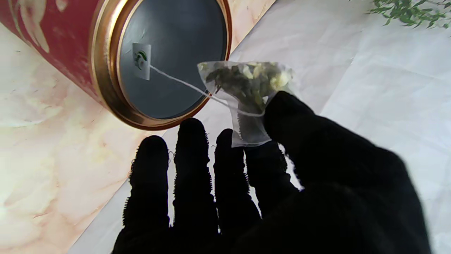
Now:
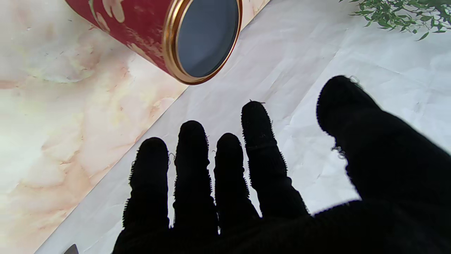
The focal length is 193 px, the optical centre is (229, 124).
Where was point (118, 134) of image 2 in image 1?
[105, 172]
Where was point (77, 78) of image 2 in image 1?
[39, 119]
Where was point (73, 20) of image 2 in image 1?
[23, 50]
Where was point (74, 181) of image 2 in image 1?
[54, 233]
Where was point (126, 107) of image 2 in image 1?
[111, 141]
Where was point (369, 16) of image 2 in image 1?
[387, 13]
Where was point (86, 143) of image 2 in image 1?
[64, 189]
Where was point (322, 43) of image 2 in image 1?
[335, 49]
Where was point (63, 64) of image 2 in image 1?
[18, 104]
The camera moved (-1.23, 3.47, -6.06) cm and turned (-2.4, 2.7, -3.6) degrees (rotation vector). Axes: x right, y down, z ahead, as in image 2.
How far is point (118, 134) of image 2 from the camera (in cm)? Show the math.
Match in image 1: (105, 172)
Lens distortion: small
Corrected for the turn = (105, 172) rotated by (2.4, -2.7, 3.6) degrees = (90, 157)
Disparity in x = 90 - 118 = -28 px
Pixels from centre = 90 - 229 = -139 px
Depth = (focal length * move right - pixels from centre * move ahead) / disparity = (193 * (-1.23) - (-139) * (-6.06)) / (-28) = (-237.39 - 842.34) / (-28) = -1079.73 / (-28) = 38.6 cm
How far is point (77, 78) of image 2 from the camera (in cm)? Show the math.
Match in image 1: (39, 119)
Lens distortion: small
Corrected for the turn = (39, 119) rotated by (2.4, -2.7, 3.6) degrees = (21, 98)
Disparity in x = 21 - 77 = -56 px
Pixels from centre = 21 - 229 = -208 px
Depth = (focal length * move right - pixels from centre * move ahead) / disparity = (193 * (-1.23) - (-208) * (-6.06)) / (-56) = (-237.39 - 1260.48) / (-56) = -1497.87 / (-56) = 26.7 cm
